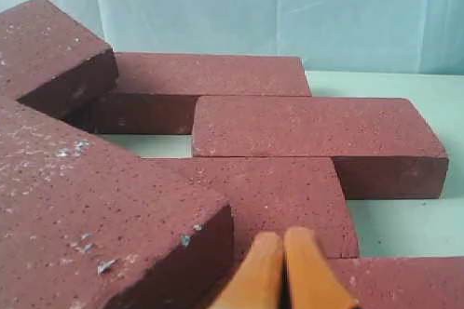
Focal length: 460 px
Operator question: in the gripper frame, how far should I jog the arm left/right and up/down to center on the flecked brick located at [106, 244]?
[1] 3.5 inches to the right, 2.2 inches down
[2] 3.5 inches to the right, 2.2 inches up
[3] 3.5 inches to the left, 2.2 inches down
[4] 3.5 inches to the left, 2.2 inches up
3
